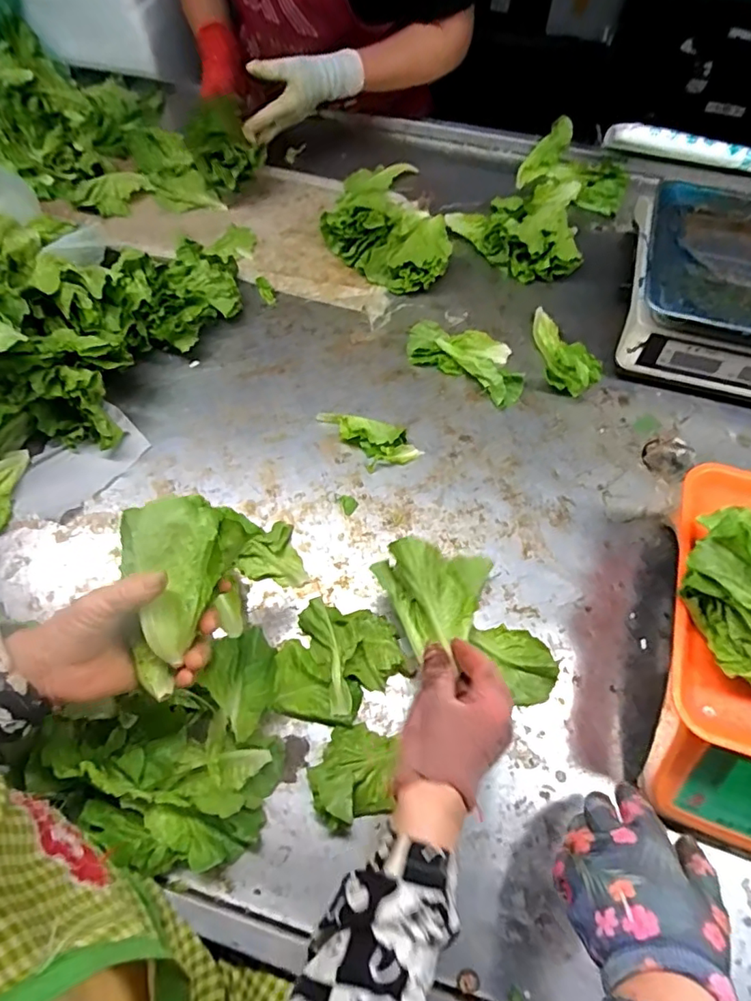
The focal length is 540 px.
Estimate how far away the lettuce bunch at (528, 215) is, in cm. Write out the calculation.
Opposite edges: (489, 263), (610, 161)
True size ≈ 23.2 cm
Apparent size = √((610 - 489)² + (263 - 161)²) = 158 px
Distance from the camera = focal length · true size / apparent size = 540 · 23.2 / 158 = 79.3 cm
